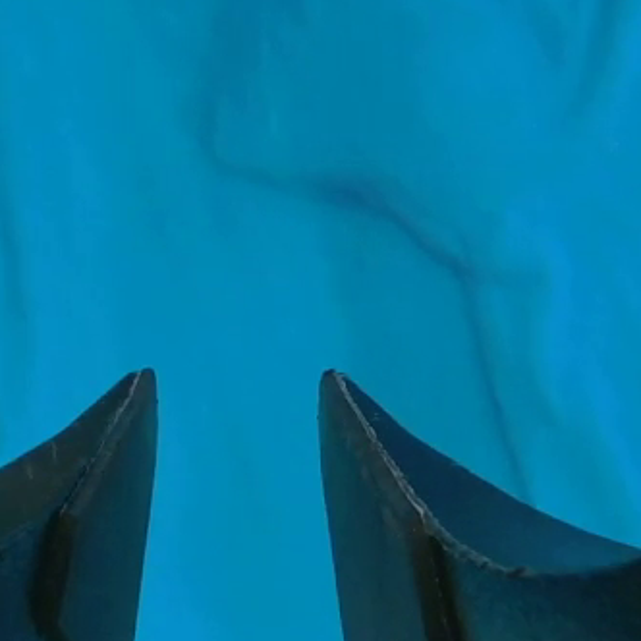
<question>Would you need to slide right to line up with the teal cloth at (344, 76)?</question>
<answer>yes</answer>
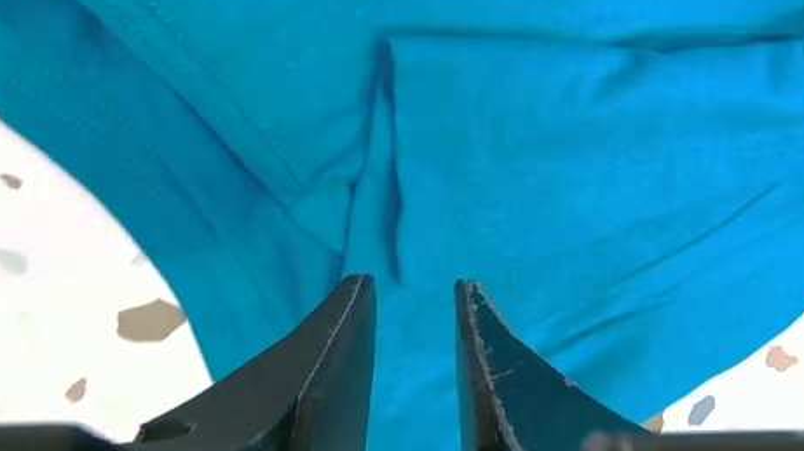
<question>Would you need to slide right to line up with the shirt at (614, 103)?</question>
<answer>yes</answer>
